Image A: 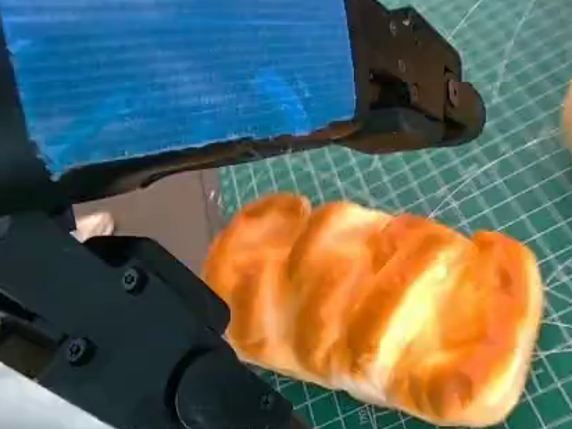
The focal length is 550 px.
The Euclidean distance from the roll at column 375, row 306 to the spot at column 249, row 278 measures 1.8 inches.
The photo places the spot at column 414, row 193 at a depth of 8.7 inches.
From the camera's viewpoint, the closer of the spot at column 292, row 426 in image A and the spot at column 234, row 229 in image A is the spot at column 292, row 426 in image A.
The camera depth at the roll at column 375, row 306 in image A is 5.7 inches.
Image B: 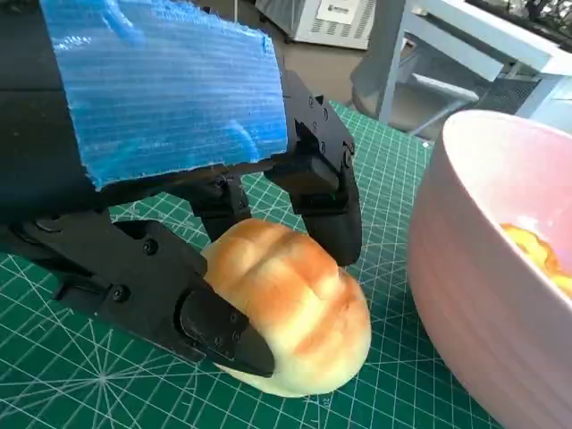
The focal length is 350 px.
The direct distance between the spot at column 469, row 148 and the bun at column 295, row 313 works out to 5.9 inches.
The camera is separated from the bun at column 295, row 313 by 5.0 inches.
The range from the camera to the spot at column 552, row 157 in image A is 7.8 inches.
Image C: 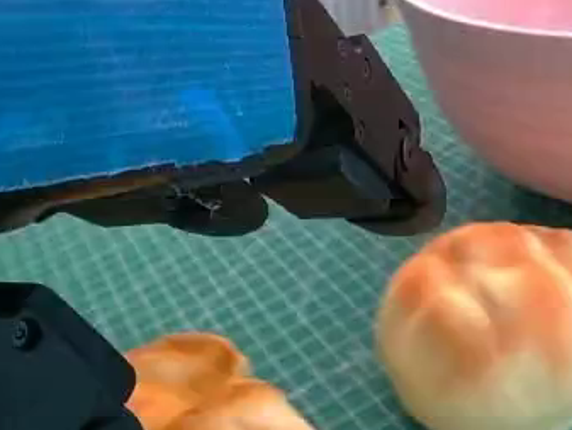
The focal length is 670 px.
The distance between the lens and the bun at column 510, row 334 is 7.0 inches.
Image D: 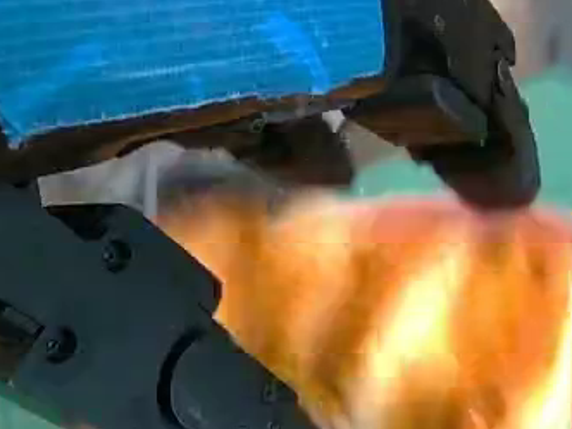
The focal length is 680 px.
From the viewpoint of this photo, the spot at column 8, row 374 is 3.1 inches away.
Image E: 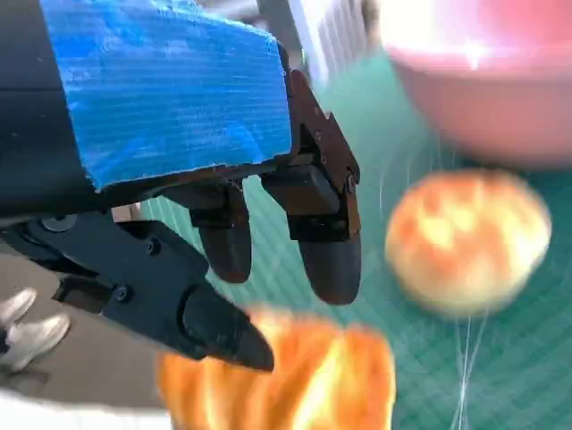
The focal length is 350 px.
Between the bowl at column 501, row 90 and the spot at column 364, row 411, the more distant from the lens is the bowl at column 501, row 90.
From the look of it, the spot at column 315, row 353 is 5.4 inches from the camera.
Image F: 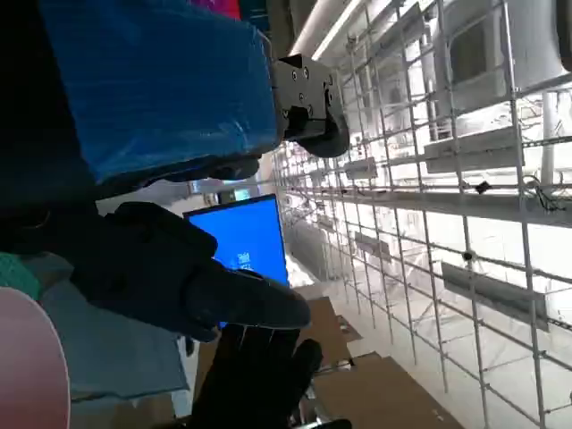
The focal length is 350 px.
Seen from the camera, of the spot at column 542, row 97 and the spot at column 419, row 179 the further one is the spot at column 419, row 179.
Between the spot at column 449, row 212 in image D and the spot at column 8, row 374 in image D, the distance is 7.7 inches.
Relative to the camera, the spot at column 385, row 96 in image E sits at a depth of 14.5 inches.
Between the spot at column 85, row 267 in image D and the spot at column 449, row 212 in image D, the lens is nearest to the spot at column 85, row 267 in image D.
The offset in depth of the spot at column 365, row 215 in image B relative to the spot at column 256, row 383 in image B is 4.9 inches.
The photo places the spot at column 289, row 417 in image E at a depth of 5.0 inches.
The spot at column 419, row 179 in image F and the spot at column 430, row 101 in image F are 30.9 inches apart.
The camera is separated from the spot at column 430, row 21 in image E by 10.9 inches.
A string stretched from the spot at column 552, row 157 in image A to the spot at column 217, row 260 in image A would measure 5.1 inches.
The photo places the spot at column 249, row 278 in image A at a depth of 6.8 inches.
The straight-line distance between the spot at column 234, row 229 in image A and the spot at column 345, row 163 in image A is 3.2 inches.
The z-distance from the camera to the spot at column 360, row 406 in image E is 5.1 inches.
